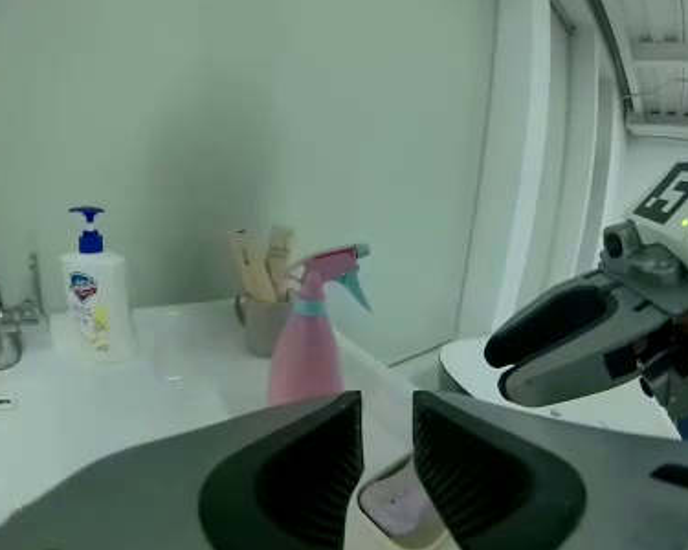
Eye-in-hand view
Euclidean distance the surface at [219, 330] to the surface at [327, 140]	49.9 cm
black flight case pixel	Can't see any black flight case
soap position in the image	[395, 503]
